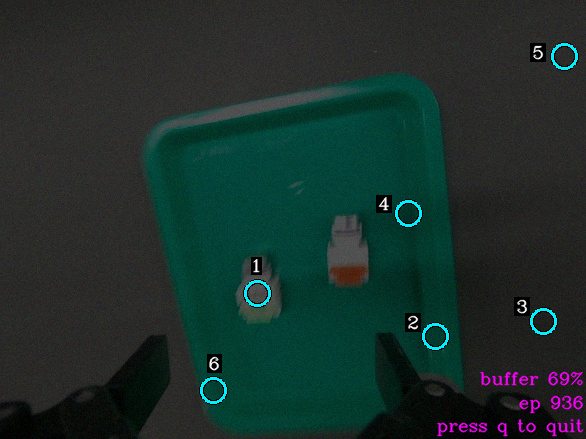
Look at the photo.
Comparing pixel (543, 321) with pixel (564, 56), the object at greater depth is pixel (543, 321).
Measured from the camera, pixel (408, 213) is 336mm away.
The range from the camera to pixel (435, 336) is 341mm.
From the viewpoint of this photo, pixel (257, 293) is 342mm away.
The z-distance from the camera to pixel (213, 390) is 377mm.
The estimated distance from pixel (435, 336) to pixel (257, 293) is 178mm.
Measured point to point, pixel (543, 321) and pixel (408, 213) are 171mm apart.
